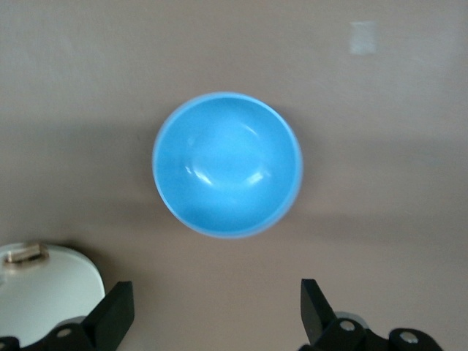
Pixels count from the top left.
1. How far should you strafe to line up with the blue bowl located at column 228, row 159 (centimeters)?
0.2cm to the right.
2. Along the approach direction, how far is the blue bowl past the fingertips?
[a] 14.4cm
[b] 21.2cm
[a] 14.4cm
